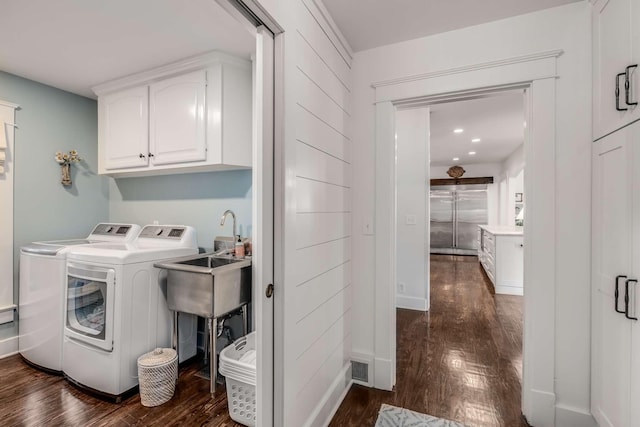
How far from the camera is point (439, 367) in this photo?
2.29 meters

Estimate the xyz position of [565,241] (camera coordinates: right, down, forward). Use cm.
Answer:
(139, 16, 162)

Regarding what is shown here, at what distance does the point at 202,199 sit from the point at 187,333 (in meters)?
1.15

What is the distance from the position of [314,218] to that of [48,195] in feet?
9.20

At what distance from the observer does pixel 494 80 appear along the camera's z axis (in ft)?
5.72

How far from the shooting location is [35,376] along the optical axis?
2.15 metres

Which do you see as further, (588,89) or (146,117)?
(146,117)

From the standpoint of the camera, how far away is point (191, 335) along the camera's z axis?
239cm

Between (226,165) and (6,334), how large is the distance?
7.99 ft

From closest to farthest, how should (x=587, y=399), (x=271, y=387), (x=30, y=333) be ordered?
(x=271, y=387) → (x=587, y=399) → (x=30, y=333)

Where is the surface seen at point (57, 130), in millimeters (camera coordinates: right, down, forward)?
(-2537, -802, 2762)

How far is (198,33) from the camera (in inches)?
74.8

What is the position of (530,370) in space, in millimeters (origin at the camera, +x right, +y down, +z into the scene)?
(1229, 916, 1668)

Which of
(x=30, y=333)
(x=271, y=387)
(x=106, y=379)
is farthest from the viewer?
(x=30, y=333)

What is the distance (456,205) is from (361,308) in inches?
289

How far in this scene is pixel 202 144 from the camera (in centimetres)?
220

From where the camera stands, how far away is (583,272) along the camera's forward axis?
1.58 m

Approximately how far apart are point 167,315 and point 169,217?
1.00m

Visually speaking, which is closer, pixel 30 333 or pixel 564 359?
pixel 564 359

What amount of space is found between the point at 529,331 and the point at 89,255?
2.84 metres

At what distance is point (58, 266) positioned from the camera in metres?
2.08

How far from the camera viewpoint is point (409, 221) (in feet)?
12.4

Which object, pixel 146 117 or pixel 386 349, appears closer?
pixel 386 349
